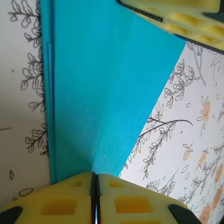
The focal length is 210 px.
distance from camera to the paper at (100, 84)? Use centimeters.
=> 8.7 cm.
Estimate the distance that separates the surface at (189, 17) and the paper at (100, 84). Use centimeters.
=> I'd say 4.0 cm.
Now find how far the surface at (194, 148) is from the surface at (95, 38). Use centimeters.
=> Close to 13.7 cm.
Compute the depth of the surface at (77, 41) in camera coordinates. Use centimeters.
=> It's 7.4 cm away.
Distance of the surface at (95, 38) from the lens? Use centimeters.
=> That's 8.0 cm.
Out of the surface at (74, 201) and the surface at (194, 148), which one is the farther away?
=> the surface at (194, 148)
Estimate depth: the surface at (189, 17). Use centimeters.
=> Looks like 7.2 cm.
